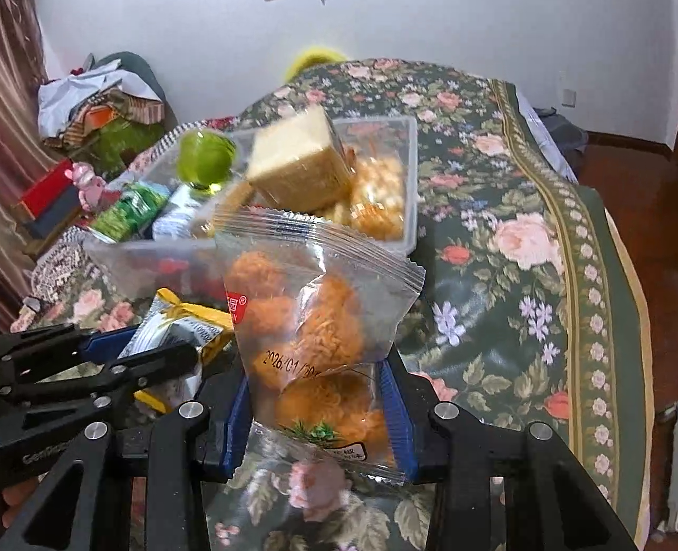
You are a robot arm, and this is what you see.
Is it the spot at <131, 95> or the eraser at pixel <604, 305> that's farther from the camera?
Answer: I don't see an eraser.
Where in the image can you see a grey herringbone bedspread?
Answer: There isn't a grey herringbone bedspread in this view.
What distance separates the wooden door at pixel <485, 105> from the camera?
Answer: I can't find the wooden door in this picture.
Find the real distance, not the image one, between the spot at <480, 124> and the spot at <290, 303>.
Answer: About 49.4cm.
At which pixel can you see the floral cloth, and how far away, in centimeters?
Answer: <509, 247>, 20.6cm
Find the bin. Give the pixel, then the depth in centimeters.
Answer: <409, 215>, 16.2cm
